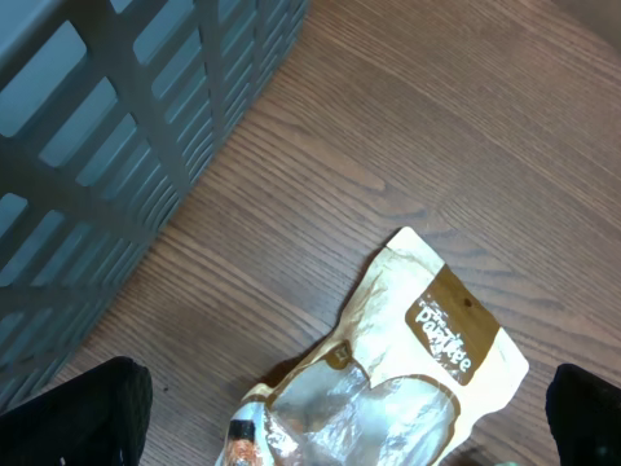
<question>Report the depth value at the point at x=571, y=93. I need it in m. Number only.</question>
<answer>0.374</answer>
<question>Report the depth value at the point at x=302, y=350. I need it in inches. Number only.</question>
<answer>12.4</answer>
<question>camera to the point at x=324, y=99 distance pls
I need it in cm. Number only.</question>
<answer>34.7</answer>
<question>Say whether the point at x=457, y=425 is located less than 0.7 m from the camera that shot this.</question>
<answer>Yep.</answer>
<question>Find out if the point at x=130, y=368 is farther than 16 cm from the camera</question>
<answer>Nope.</answer>
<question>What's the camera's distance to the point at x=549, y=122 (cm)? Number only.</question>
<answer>36.7</answer>
